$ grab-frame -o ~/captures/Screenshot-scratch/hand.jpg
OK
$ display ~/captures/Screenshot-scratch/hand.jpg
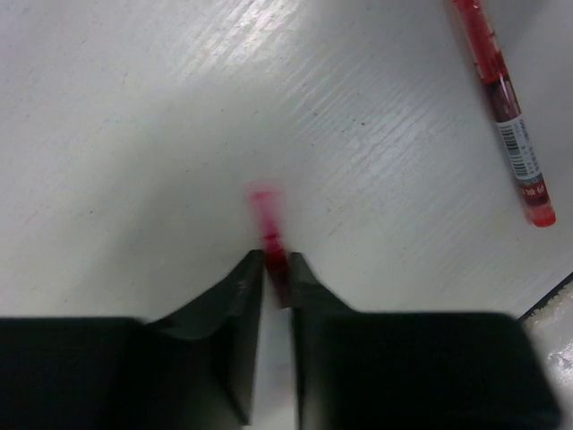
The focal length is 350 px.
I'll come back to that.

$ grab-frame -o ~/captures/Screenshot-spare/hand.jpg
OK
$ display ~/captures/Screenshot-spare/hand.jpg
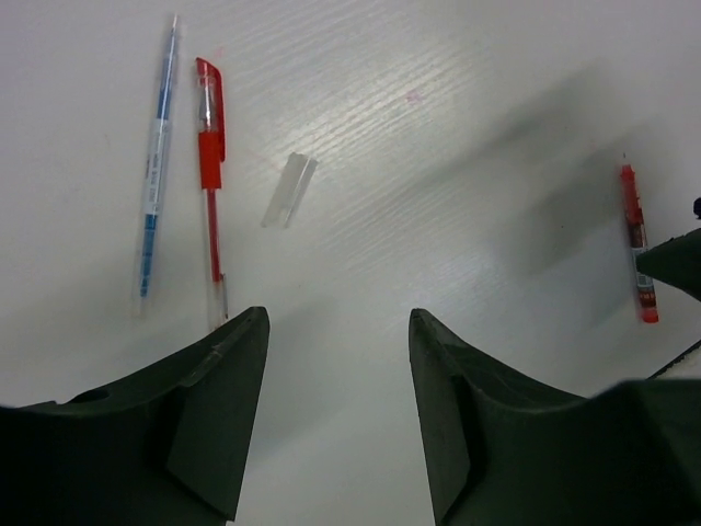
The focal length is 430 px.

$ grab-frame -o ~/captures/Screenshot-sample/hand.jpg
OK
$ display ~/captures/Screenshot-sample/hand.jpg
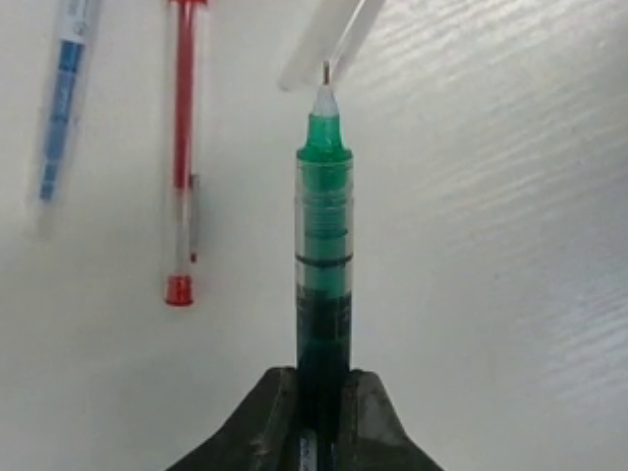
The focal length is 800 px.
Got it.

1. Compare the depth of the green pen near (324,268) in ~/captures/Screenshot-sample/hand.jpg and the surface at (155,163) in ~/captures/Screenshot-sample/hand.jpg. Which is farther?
Given the green pen near (324,268) in ~/captures/Screenshot-sample/hand.jpg and the surface at (155,163) in ~/captures/Screenshot-sample/hand.jpg, the farther one from the lens is the surface at (155,163) in ~/captures/Screenshot-sample/hand.jpg.
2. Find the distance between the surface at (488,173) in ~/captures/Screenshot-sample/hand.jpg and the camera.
The z-distance from the camera to the surface at (488,173) in ~/captures/Screenshot-sample/hand.jpg is 22.9 centimeters.
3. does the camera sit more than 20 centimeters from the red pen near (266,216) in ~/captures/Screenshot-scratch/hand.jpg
Nope.
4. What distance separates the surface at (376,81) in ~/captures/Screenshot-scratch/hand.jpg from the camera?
From the lens, the surface at (376,81) in ~/captures/Screenshot-scratch/hand.jpg is about 13.4 centimeters away.
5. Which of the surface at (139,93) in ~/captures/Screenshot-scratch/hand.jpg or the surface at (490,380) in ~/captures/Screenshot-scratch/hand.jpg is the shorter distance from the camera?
Of the surface at (139,93) in ~/captures/Screenshot-scratch/hand.jpg and the surface at (490,380) in ~/captures/Screenshot-scratch/hand.jpg, the one in front from the camera's view is the surface at (490,380) in ~/captures/Screenshot-scratch/hand.jpg.
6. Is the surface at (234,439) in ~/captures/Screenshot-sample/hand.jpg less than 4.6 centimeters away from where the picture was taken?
Nope.
